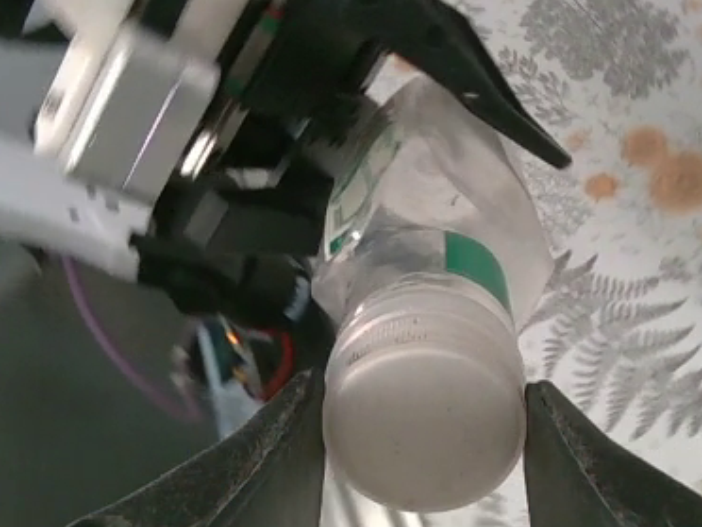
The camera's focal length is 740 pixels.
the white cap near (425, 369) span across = 3.5 centimetres
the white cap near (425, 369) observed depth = 12.9 centimetres
